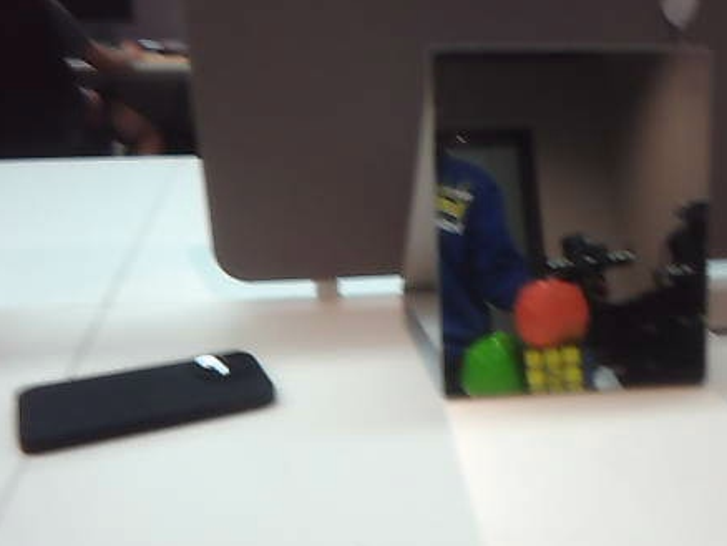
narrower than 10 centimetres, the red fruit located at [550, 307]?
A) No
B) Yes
B
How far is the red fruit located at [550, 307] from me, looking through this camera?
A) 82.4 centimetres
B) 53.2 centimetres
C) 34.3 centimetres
B
